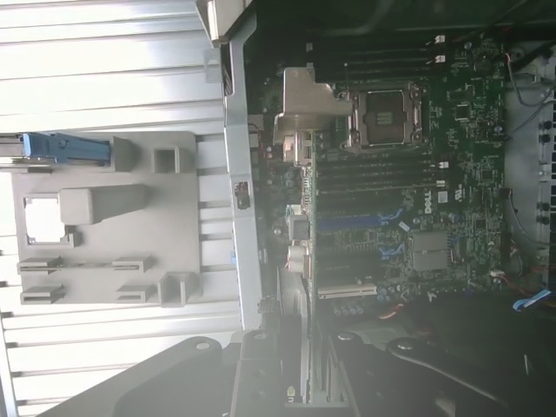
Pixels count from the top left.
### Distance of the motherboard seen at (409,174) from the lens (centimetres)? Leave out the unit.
39.4

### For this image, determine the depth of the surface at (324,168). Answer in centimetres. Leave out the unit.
39.1

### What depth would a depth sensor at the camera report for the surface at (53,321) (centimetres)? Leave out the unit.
42.9

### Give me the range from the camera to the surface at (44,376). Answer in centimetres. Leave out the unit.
43.9

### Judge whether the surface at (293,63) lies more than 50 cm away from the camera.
No

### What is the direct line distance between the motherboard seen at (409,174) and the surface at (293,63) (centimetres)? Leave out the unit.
18.2

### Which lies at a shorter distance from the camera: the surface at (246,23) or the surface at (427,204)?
surface at (246,23)

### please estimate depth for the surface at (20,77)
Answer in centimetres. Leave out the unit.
39.5

